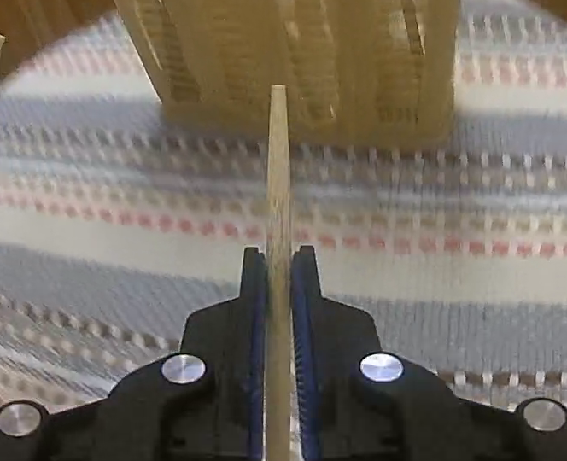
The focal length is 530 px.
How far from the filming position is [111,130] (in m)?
0.338

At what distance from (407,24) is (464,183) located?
9.9cm

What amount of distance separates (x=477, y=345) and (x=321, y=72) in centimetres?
15.6

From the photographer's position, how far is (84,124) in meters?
0.345

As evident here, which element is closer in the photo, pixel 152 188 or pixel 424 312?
pixel 424 312

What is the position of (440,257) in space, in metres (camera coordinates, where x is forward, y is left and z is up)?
(0.260, -0.079, -0.015)

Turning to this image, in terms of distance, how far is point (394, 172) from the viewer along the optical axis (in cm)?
29.0

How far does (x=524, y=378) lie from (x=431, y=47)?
16.2cm

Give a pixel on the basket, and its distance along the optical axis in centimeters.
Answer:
[300,13], 22.8 centimeters

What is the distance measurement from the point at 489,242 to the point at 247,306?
0.193 meters

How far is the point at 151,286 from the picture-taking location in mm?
274

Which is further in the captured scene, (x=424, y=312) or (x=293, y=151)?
(x=293, y=151)

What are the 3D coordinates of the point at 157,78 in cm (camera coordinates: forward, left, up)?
(30.6, 7.8, 9.1)

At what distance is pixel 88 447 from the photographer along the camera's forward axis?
73 mm

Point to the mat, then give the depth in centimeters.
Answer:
(539, 226), 25.8 centimeters

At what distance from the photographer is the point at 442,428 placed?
0.071m

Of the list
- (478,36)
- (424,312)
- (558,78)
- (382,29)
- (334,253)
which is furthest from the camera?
(478,36)

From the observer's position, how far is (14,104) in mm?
370

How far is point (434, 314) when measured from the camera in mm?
244
